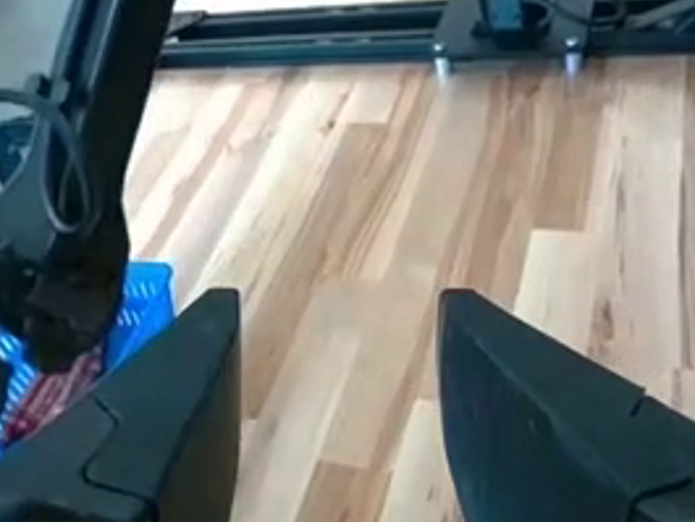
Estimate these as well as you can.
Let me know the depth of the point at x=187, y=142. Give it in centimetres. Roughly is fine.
74 cm
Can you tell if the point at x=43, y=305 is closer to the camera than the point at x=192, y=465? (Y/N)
N
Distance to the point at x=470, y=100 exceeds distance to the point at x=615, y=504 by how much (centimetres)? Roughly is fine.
63 cm
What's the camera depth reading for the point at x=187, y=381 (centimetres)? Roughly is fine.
8 cm
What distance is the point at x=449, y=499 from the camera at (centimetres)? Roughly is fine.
45 cm
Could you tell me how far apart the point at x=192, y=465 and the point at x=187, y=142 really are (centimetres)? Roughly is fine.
69 cm
